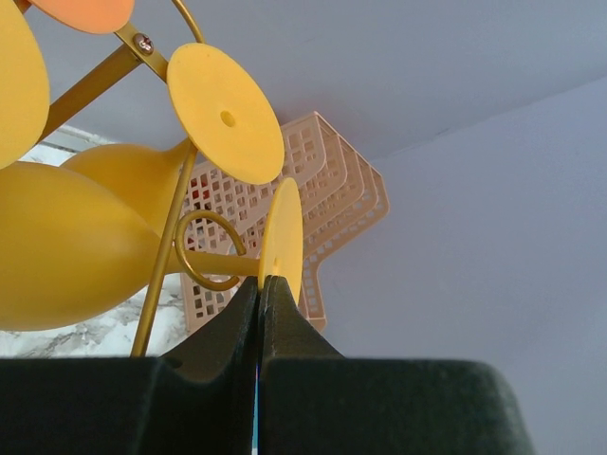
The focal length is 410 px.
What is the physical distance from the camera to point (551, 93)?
0.82 meters

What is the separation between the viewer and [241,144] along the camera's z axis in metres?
0.20

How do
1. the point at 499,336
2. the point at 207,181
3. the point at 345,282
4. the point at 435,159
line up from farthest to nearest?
the point at 345,282 > the point at 435,159 > the point at 499,336 > the point at 207,181

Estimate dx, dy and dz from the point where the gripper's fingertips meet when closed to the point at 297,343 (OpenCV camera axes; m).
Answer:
(0.014, 0.003, -0.065)

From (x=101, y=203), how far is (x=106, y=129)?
0.46 meters

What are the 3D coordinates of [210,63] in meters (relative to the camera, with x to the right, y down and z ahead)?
(-0.046, -0.081, 0.201)

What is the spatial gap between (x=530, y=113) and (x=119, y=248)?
35.70 inches

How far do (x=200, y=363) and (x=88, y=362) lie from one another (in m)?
0.04

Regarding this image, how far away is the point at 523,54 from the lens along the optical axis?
64.4 cm

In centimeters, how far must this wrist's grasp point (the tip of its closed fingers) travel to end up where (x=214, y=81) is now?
10.9

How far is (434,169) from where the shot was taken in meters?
0.92

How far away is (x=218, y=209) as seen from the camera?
24.91 inches

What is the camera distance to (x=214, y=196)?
2.081 feet

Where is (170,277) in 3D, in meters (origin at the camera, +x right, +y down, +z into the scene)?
(-0.203, 0.076, 0.613)

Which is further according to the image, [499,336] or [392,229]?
[392,229]

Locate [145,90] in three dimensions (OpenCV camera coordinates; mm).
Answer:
(-192, -167, 490)

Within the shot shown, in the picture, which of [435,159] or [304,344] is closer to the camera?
[304,344]

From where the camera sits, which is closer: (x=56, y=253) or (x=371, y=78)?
(x=56, y=253)

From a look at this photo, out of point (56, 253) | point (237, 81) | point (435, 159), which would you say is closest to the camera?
point (56, 253)

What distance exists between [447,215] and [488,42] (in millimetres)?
399

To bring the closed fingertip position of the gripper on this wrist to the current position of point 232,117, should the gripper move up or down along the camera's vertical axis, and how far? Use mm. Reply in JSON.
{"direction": "up", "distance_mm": 76}

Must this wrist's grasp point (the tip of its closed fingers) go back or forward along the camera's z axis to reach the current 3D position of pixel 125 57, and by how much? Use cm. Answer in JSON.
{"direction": "forward", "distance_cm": 2.2}

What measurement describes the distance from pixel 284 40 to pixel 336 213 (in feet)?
1.04

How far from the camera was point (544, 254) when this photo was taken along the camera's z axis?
0.82 metres

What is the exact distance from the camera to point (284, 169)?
58.4 cm

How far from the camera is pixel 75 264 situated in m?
0.15

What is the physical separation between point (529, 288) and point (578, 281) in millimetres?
82
